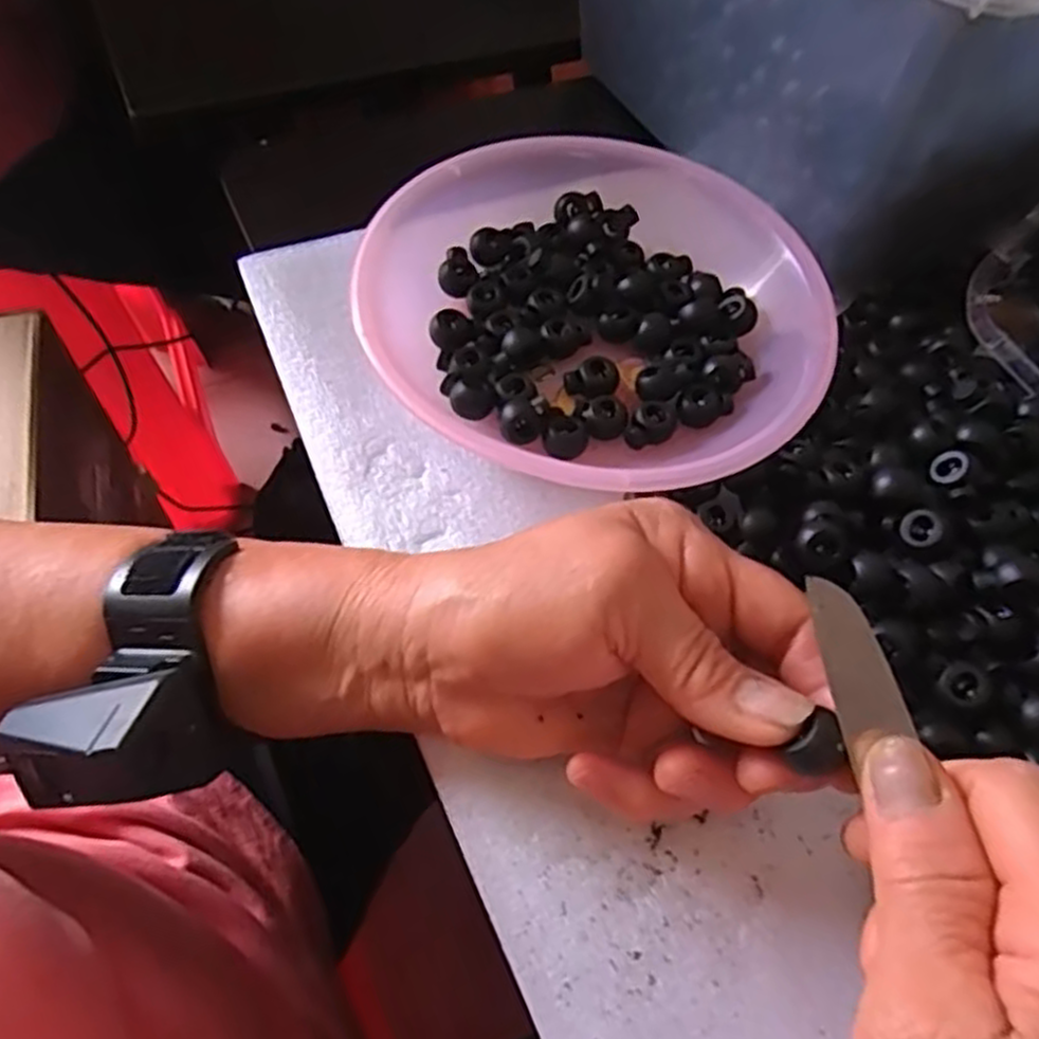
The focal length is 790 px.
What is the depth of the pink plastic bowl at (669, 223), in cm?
33.3
